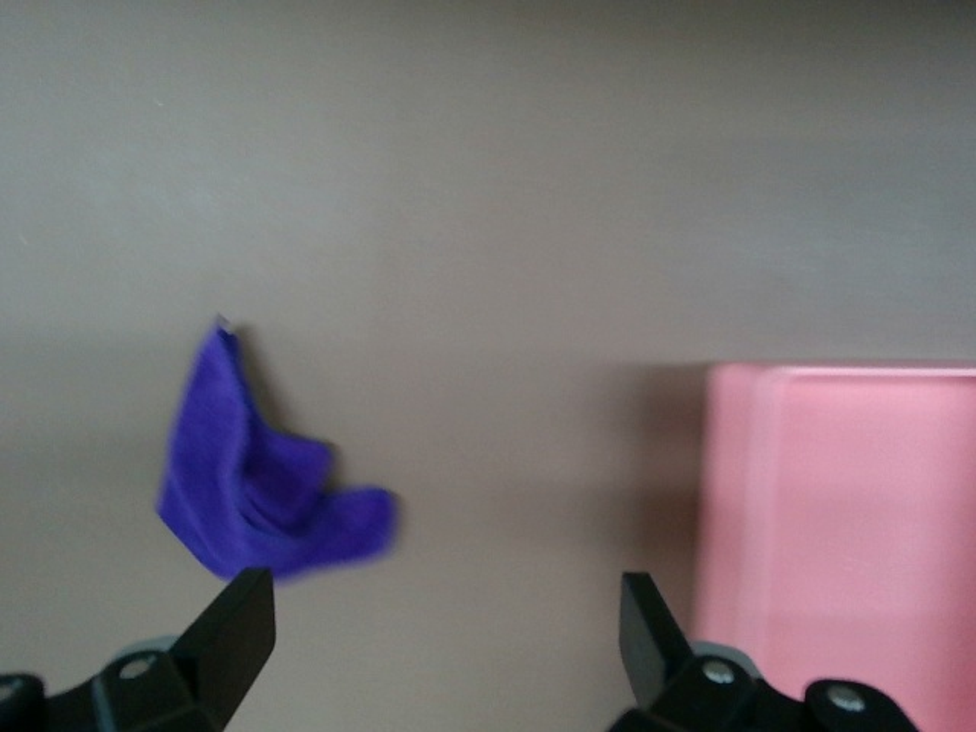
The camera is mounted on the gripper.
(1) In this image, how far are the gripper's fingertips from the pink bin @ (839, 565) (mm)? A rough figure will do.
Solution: 386 mm.
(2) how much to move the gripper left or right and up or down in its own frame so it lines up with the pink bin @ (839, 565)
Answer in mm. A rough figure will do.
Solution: 269 mm right, 115 mm down.
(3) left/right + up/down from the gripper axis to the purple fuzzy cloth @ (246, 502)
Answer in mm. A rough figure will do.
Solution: 139 mm left, 46 mm down.
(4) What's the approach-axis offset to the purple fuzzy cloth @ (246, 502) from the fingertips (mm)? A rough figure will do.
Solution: 196 mm.
